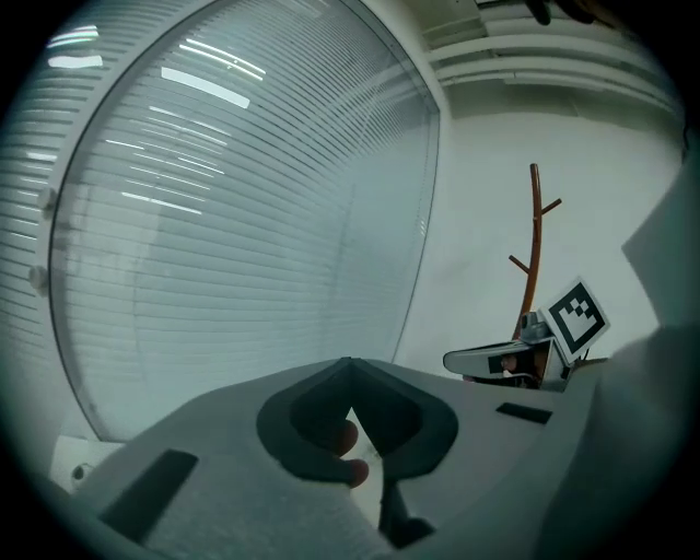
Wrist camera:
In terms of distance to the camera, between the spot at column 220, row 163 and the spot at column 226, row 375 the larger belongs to the spot at column 226, row 375.
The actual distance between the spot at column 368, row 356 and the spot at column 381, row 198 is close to 58.4 centimetres.
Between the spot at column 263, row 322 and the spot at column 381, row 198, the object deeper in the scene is the spot at column 381, row 198.
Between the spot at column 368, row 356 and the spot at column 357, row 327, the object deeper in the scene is the spot at column 368, row 356.
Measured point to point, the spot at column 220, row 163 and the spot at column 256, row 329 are 31.0 centimetres apart.
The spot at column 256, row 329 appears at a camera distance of 29.8 centimetres.
